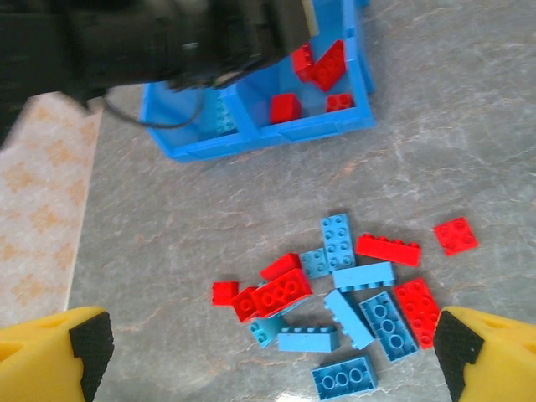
To bring the blue brick located at (380, 311) to the middle of the view, should the viewport pan right or left? Answer: right
If the goal is to get the blue brick located at (380, 311) farther from the photo's vertical midline, should I tap its right or left side? Answer: left
